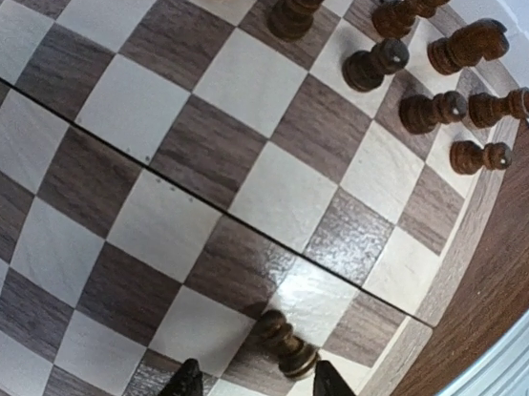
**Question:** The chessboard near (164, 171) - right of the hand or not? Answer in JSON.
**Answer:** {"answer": false}

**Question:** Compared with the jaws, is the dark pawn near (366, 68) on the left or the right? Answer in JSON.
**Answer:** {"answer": "right"}

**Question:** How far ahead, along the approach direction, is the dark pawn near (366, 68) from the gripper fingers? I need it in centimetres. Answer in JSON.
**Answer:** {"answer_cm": 4.8}

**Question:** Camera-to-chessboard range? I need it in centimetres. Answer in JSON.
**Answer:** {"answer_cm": 10.2}

